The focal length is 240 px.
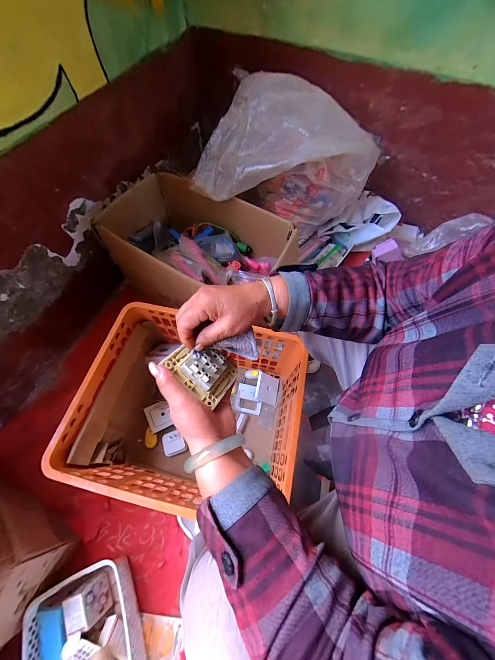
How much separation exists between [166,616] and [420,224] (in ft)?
5.24

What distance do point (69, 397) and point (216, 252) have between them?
2.229ft

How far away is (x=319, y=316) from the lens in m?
0.33

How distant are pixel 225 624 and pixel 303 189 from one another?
0.95m

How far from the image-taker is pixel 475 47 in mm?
658

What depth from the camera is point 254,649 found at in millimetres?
187

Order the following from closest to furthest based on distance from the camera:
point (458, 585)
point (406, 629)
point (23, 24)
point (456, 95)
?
1. point (458, 585)
2. point (406, 629)
3. point (23, 24)
4. point (456, 95)

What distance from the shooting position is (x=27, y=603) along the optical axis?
1.618 ft

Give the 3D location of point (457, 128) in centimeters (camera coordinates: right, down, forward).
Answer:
(69.6, -66.6, 81.1)

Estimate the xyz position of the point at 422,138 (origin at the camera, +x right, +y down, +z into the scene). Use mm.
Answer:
(616, -670, 860)

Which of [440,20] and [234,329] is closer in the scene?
[234,329]

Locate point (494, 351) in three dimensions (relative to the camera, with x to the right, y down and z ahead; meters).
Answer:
(0.154, 0.014, 0.148)

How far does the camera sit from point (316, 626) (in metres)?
0.18

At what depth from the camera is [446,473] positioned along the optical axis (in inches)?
6.59

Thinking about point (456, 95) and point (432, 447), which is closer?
point (432, 447)

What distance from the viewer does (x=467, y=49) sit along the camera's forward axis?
66.4 centimetres

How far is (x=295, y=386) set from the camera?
21.48 inches

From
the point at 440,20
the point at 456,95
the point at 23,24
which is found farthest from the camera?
the point at 456,95

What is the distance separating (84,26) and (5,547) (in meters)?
1.21

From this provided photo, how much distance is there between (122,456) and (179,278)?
1.706 feet

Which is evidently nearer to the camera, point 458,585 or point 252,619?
point 458,585

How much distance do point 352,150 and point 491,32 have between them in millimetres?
428

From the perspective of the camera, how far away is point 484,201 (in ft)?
3.10
